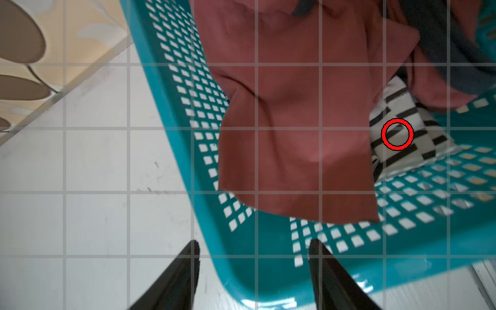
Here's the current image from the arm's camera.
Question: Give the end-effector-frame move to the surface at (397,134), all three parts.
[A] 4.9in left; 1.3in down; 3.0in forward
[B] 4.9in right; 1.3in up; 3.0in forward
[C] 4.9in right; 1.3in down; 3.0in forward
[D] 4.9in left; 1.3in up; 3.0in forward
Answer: [B]

